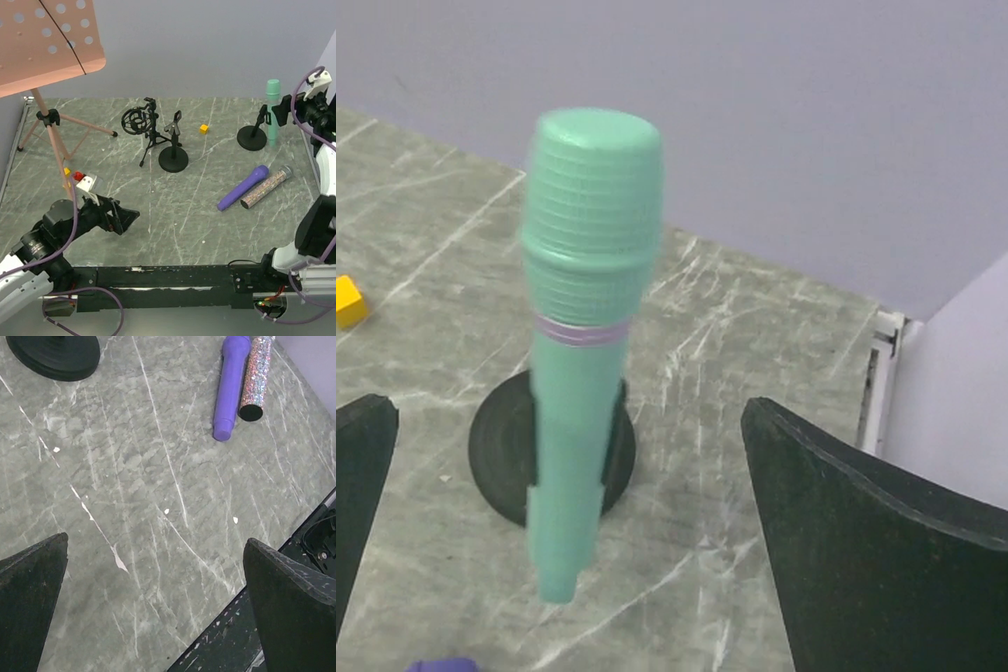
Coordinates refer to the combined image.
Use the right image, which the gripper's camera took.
aim check on the teal microphone near 583,349, tolerance 0.6 inches
Write 1 for yes and 0 for no. 0
Forward gap along the gripper's pointing direction between gripper tips and the teal microphone near 583,349? Tell me briefly. Roughly 1.8 inches.
